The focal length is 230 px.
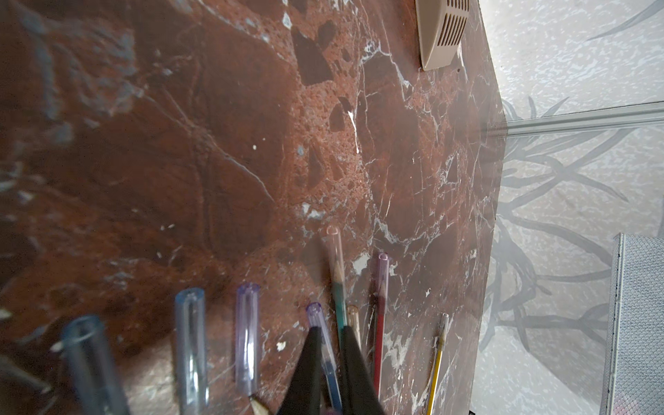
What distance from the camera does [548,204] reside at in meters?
0.59

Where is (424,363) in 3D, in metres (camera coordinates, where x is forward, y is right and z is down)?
(0.302, 0.124, 0.190)

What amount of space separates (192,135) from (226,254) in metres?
0.05

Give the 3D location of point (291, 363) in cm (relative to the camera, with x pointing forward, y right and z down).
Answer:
(13.6, -2.2, 8.6)

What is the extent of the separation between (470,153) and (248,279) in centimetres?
39.3

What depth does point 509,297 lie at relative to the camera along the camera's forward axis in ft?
1.98

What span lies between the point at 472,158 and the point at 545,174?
1.292ft

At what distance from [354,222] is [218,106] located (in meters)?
0.11

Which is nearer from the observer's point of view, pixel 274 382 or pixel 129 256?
pixel 129 256

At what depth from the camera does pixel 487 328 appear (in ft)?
2.04

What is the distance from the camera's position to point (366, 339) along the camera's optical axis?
0.19 metres

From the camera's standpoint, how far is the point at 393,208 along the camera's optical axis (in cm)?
20.8

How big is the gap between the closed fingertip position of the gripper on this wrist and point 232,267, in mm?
51

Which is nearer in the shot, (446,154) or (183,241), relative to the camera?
(183,241)

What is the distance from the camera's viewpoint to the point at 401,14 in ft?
0.63

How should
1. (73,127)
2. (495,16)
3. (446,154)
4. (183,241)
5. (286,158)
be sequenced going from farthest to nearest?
(495,16), (446,154), (286,158), (183,241), (73,127)

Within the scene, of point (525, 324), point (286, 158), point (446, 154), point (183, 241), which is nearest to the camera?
point (183, 241)

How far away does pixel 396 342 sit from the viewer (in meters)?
0.23

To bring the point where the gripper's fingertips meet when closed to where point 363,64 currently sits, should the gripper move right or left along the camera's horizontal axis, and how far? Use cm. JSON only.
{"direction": "right", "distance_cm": 2.3}

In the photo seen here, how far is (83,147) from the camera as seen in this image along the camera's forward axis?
0.07 metres

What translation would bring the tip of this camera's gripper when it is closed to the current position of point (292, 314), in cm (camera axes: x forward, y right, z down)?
(3.8, -2.2, 0.7)

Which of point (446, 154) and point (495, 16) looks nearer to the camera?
point (446, 154)

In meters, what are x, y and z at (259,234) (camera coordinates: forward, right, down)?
(0.114, -0.034, 0.013)

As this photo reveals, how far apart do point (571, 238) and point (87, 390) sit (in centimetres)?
81.0

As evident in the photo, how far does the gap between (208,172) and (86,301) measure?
0.175 ft

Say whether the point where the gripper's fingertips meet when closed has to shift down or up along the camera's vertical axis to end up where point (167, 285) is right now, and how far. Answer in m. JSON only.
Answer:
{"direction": "up", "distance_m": 0.023}

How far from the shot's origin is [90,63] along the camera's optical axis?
0.07 m
